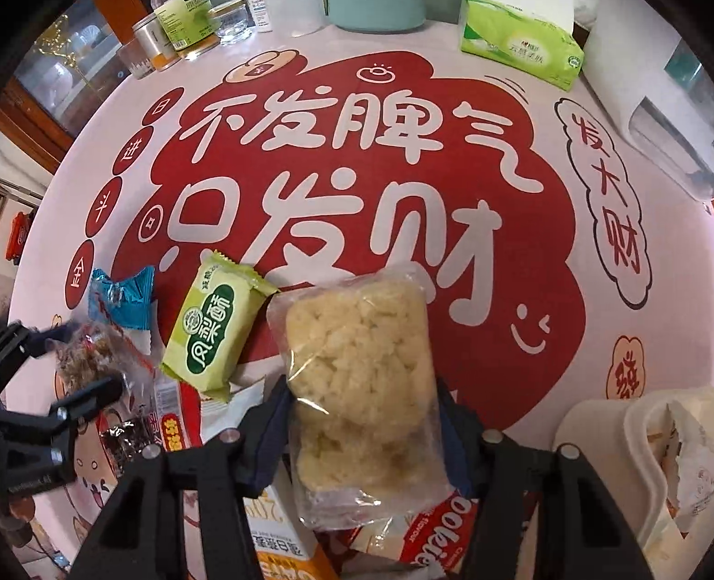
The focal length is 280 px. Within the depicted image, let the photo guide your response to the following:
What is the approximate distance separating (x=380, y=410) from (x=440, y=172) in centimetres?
13.4

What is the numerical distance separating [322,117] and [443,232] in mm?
120

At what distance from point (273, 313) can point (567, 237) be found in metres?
0.176

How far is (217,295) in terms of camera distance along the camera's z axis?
0.121m

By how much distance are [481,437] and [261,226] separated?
0.145 meters

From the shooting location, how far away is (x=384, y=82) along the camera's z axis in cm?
18.0

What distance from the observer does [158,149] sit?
182mm

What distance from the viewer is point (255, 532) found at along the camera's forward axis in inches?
3.40

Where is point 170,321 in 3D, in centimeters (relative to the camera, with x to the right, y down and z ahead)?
(-10.9, 1.7, 13.8)

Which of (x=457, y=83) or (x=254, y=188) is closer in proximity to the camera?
(x=254, y=188)

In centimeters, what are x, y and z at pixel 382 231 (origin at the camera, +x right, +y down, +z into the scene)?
(1.3, -3.0, 14.3)

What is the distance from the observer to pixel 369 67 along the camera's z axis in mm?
188

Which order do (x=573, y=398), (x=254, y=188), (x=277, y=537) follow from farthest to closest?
1. (x=254, y=188)
2. (x=573, y=398)
3. (x=277, y=537)

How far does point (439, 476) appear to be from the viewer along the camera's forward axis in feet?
0.286

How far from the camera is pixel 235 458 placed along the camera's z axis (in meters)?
0.065

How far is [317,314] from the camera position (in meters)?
0.109

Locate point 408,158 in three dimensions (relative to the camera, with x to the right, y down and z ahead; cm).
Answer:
(3.1, -8.1, 15.6)

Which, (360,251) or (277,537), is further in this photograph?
(360,251)

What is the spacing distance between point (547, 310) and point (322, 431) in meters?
0.128

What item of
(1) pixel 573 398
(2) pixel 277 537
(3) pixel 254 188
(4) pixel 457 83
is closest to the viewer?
(2) pixel 277 537

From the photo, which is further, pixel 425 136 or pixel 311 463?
pixel 425 136

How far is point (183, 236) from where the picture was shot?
152mm

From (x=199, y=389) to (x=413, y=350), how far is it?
97 mm
